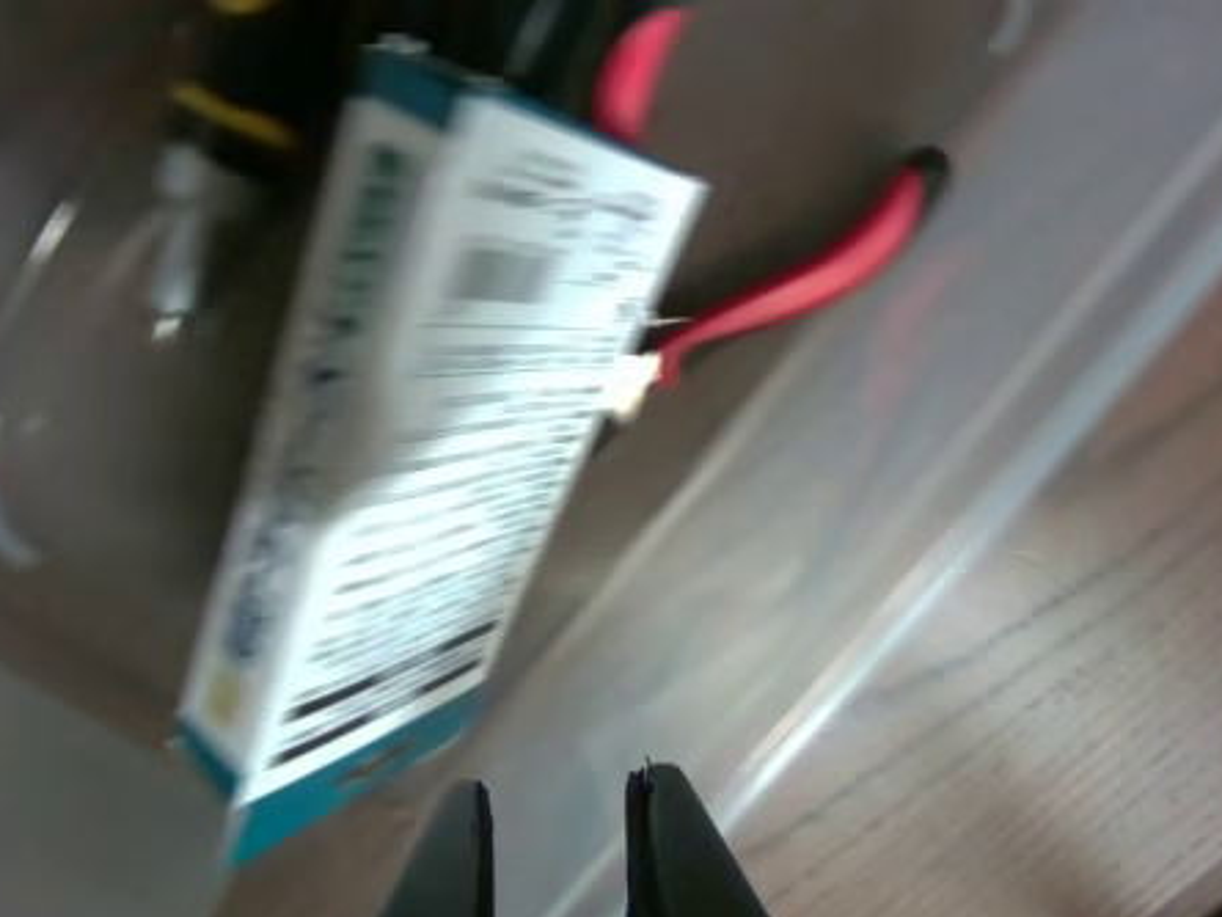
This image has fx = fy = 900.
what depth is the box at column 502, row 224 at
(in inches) 5.4 inches.
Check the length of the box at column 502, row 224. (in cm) 13.5 centimetres.
